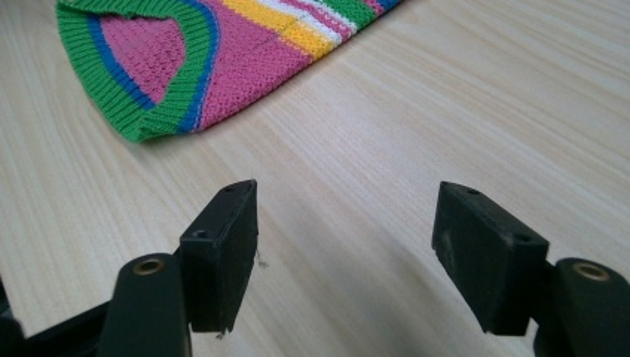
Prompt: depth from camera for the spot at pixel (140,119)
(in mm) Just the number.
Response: 162

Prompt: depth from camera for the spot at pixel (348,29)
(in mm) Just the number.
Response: 177

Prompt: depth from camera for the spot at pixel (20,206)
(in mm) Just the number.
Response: 159

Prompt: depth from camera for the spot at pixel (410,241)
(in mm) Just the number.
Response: 125

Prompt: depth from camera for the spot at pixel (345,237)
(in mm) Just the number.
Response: 129

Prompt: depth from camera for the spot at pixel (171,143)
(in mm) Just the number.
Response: 163

